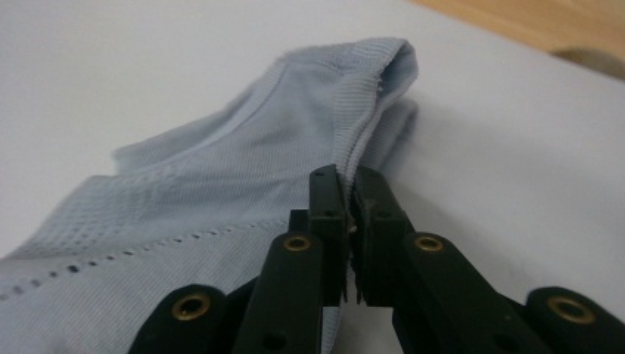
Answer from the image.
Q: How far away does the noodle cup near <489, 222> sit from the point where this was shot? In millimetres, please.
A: not in the image
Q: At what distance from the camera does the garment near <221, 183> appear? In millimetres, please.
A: 145
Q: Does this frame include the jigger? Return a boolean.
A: false
